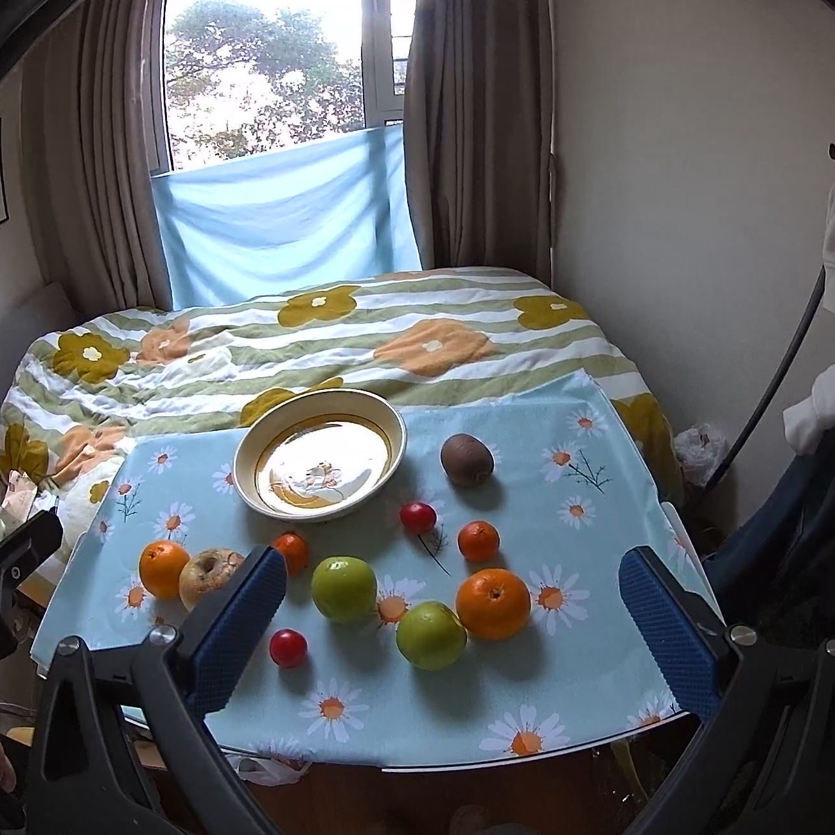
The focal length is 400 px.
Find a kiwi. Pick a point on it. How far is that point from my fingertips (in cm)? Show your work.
Where the fingertips would meet: pixel (454, 547), depth ≈ 12.9 cm
Kiwi: pixel (466, 460), depth ≈ 39.1 cm
Ahead = object depth − fingertip depth = 39.1 − 12.9 = 26.2 cm
Right of the fingertips ≈ 1.4 cm
Down from the fingertips ≈ -1.6 cm
Distance = √(ahead² + right² + down²) = √(26.2² + 1.4² + (-1.6)²) = 26.3 cm
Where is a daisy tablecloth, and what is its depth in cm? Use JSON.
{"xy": [424, 713], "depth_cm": 24.1}
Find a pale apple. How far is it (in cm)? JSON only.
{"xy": [209, 575], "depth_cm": 26.0}
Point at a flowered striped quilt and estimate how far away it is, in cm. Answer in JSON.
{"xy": [334, 334], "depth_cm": 102.8}
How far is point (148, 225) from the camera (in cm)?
106.3
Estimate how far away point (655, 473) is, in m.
0.726
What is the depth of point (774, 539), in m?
0.338
